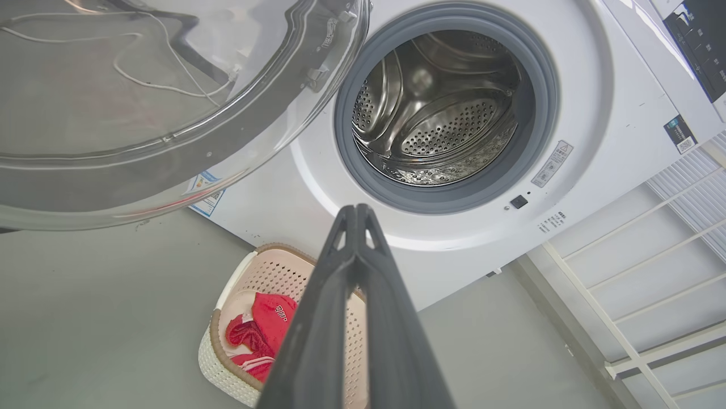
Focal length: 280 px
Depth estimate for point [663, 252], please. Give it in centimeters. About 140.7 centimeters.
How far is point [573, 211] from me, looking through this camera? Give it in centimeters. It's about 48.6 centimeters away.
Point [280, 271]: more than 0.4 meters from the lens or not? Yes
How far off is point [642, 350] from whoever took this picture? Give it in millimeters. It's roughly 1486 millimeters from the lens.
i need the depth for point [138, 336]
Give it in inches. Looks like 17.1 inches.
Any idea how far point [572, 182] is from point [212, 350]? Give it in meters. roughly 0.607 meters
